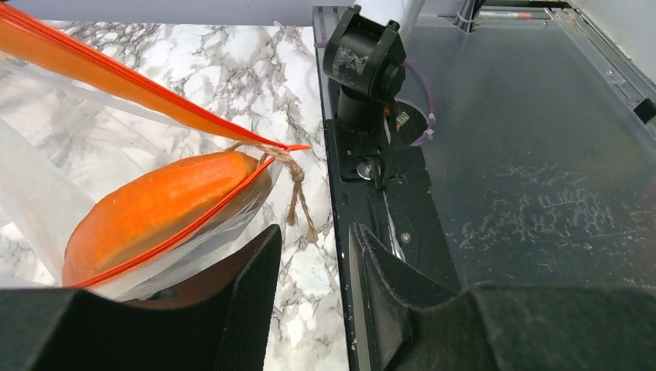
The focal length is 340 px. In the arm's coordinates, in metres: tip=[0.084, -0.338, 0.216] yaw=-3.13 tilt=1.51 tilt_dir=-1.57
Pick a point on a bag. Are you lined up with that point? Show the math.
Bag: pixel (90, 174)
Where the gripper would land if lowered vertically: (307, 338)
Gap right in the picture: about -0.264 m
Gap up in the picture: about 0.179 m
Picture right, in the arm's axes = (cos(yaw), sin(yaw)) = (cos(-3.13), sin(-3.13)) = (-1.000, -0.012)
Picture up, in the arm's axes = (-sin(yaw), cos(yaw)) = (0.012, -1.000)
Move = gap right * picture right + gap up * picture up = -0.264 * (-1.000, -0.012) + 0.179 * (0.012, -1.000) = (0.266, -0.176) m
Target = tip + move = (0.084, -0.338) + (0.266, -0.176) = (0.350, -0.514) m
Length of the move = sqrt(0.266^2 + (-0.176)^2) = 0.319 m
Lined up (within 0.02 m)? 0.319 >= 0.02, so no
